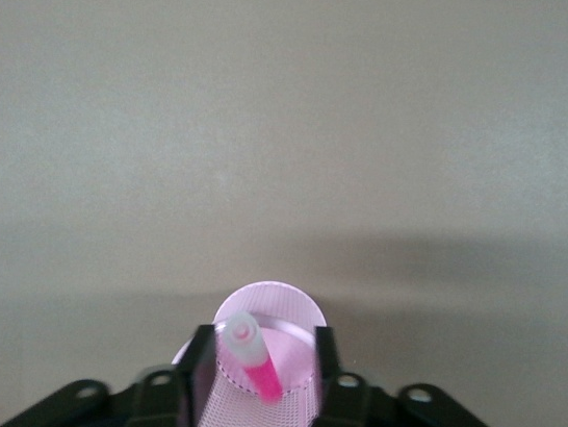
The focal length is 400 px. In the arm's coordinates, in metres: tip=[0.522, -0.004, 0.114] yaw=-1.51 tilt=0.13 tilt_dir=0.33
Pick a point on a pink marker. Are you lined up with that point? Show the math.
Pink marker: pixel (240, 334)
Spot straight below the gripper: (270, 345)
Error right in the image ≈ -0.013 m
Error up in the image ≈ 0.008 m
Image right, in the arm's axes = (cos(yaw), sin(yaw)) = (cos(-1.51), sin(-1.51)) = (0.061, -0.998)
Image up, in the arm's axes = (-sin(yaw), cos(yaw)) = (0.998, 0.061)
Move = error right * image right + error up * image up = -0.013 * (0.061, -0.998) + 0.008 * (0.998, 0.061) = (0.007, 0.013) m
New position = tip + move = (0.522, -0.004) + (0.007, 0.013) = (0.529, 0.009) m
Distance to move = sqrt(0.007^2 + 0.013^2) = 0.015 m
Lined up (within 0.02 m)? 0.015 < 0.02, so yes
